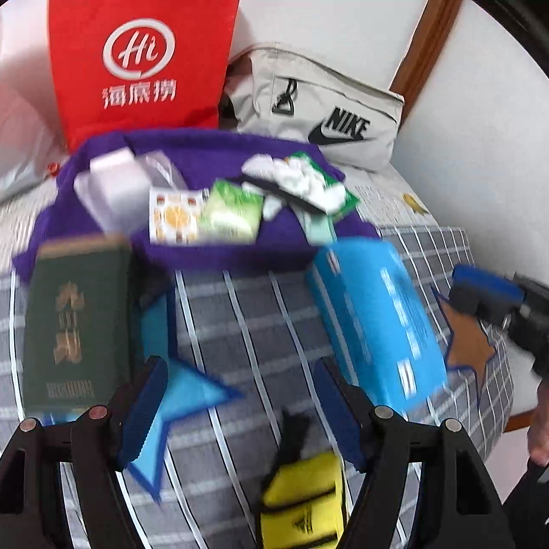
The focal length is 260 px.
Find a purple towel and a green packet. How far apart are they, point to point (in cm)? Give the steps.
Purple towel: at (206, 155), depth ≈ 31.7 cm
Green packet: at (232, 210), depth ≈ 23.8 cm
Difference across the image ≈ 11.6 cm
Depth difference = 31.7 - 23.8 = 7.9 cm
Straight-line distance = √(difference across the image² + depth difference²) = √(11.6² + 7.9²) = 14.0 cm
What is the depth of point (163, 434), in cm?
16.6
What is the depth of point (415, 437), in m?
0.06
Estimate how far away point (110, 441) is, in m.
0.06
